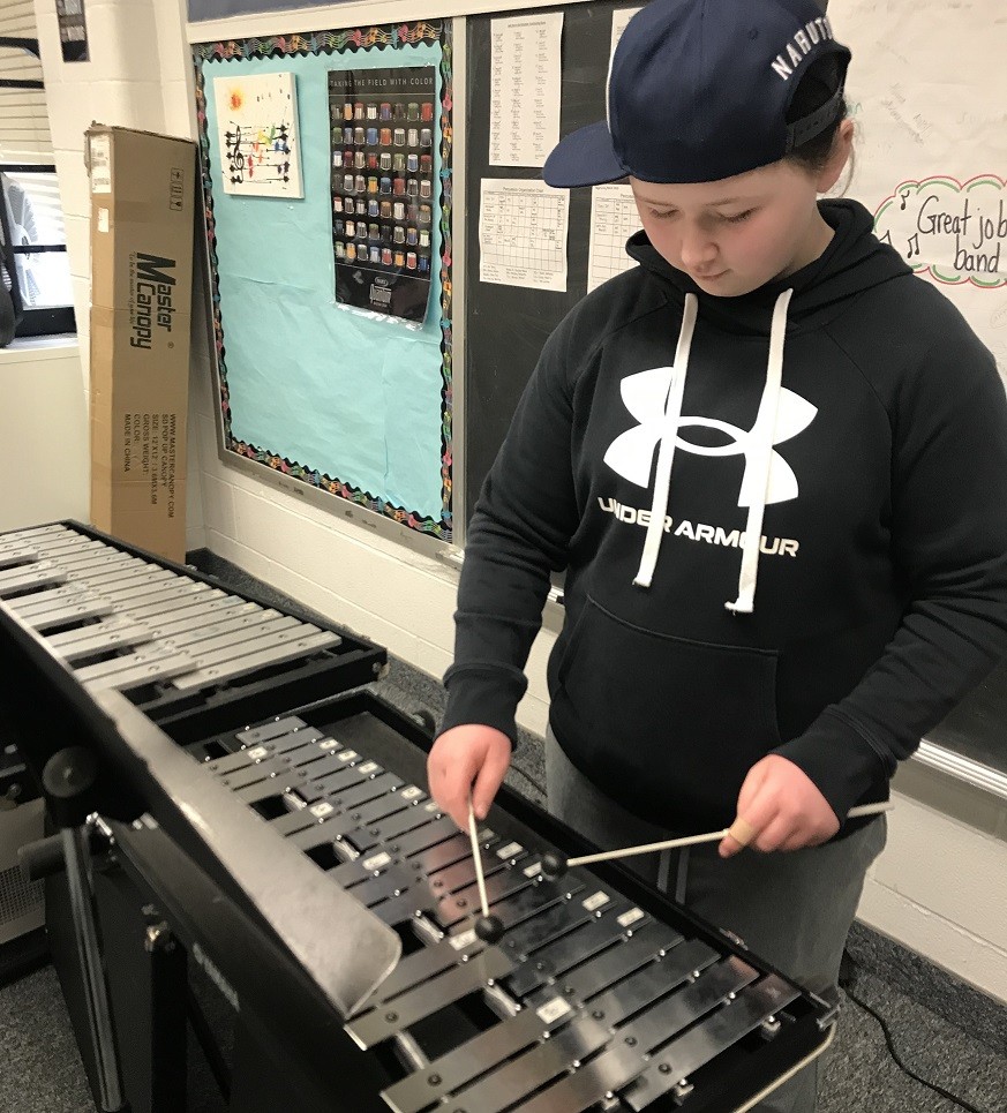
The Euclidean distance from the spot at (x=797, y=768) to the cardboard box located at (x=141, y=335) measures 2.65 meters.
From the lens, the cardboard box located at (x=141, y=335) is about 3.93 meters away.
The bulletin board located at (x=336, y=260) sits 3.48 meters from the camera.
